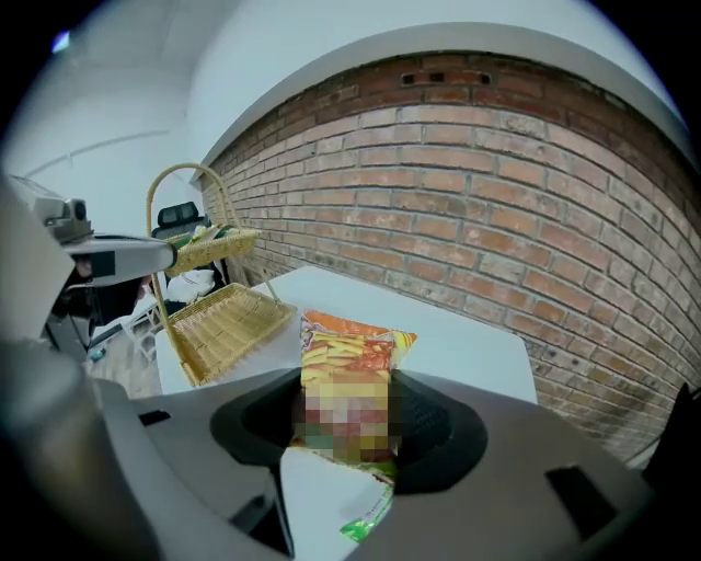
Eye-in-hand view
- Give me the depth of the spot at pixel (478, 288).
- Its depth is about 37.3 centimetres.
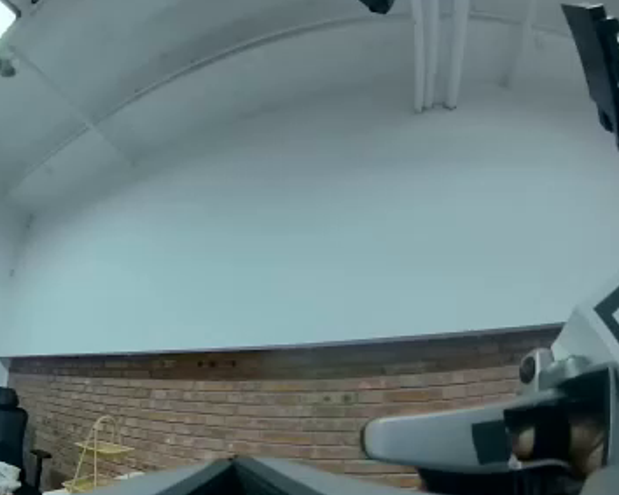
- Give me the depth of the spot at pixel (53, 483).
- Its depth is about 74.8 centimetres.
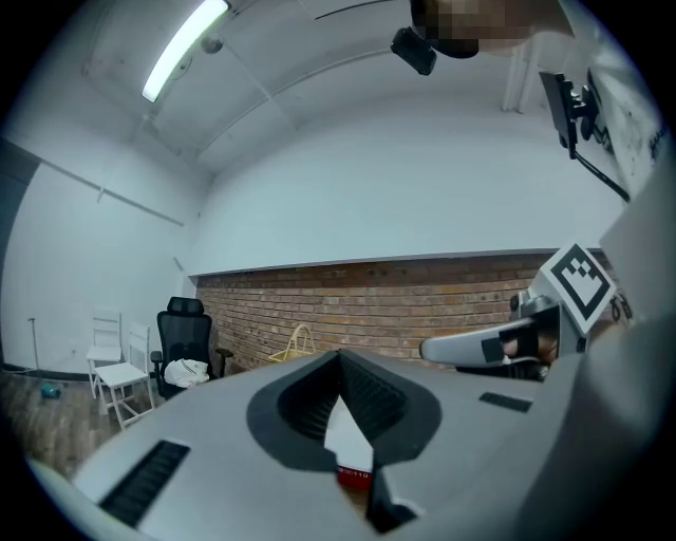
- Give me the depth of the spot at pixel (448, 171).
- Its depth is about 76.8 centimetres.
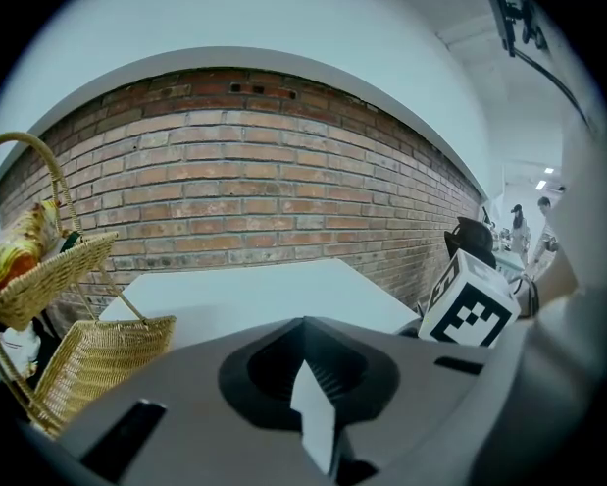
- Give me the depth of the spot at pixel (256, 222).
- Its depth is about 49.1 centimetres.
